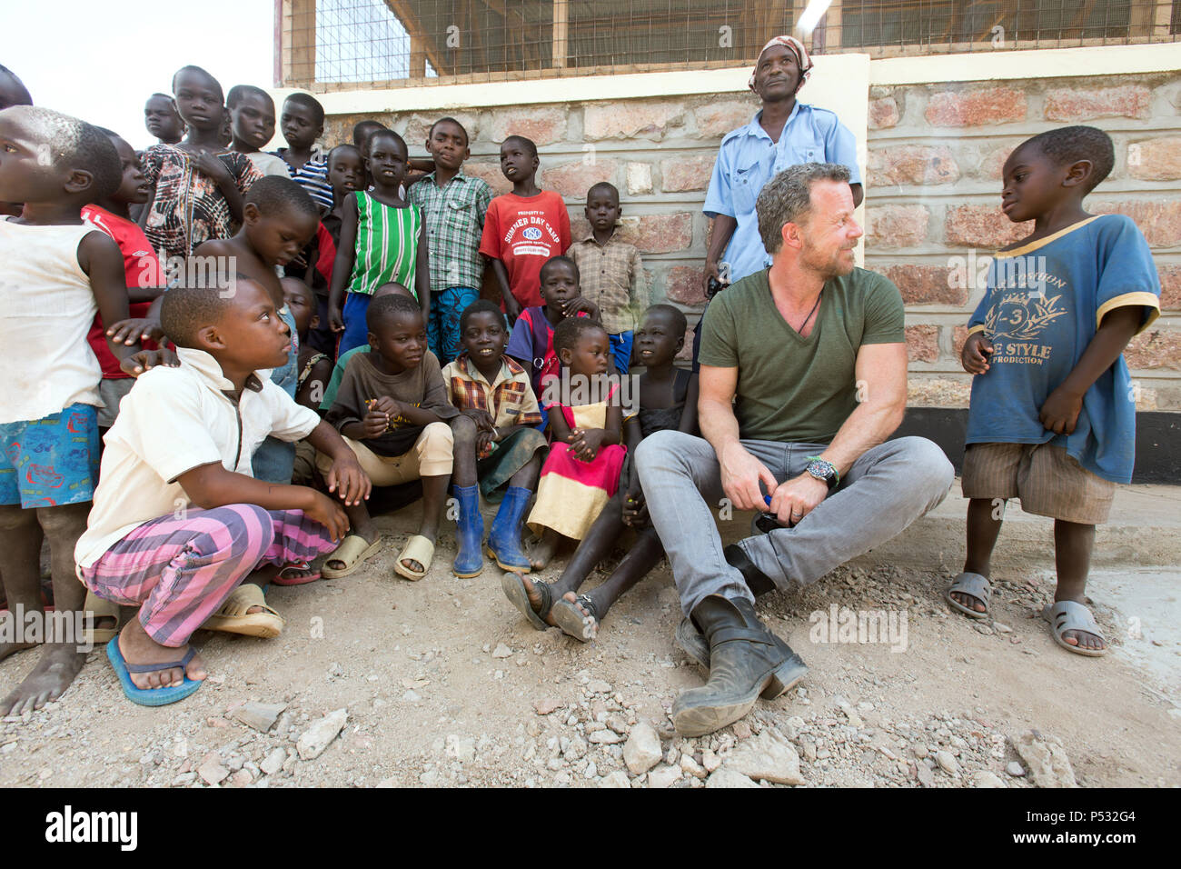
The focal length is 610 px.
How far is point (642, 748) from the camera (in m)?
1.443
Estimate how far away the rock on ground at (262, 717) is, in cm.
159.2
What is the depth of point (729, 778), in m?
1.363
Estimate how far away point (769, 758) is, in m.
1.418
